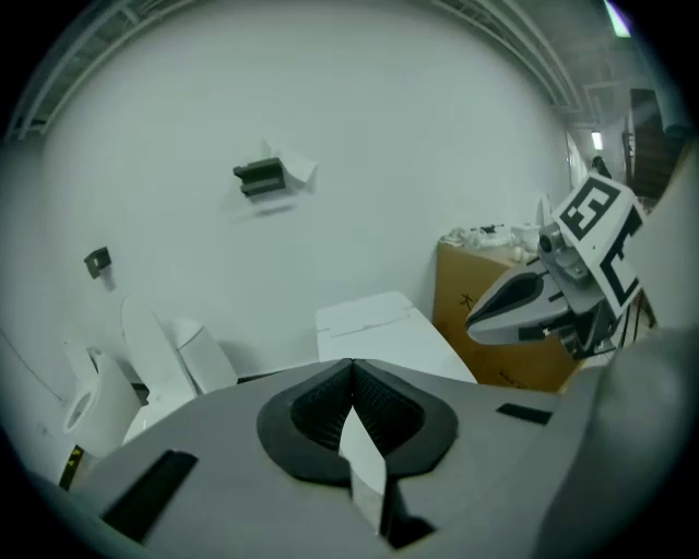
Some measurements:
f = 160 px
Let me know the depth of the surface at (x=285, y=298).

Looks like 75 centimeters.

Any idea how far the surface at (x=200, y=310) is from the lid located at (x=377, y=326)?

I'd say 85 centimeters.

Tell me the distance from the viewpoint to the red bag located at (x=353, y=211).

I can't see the red bag here.

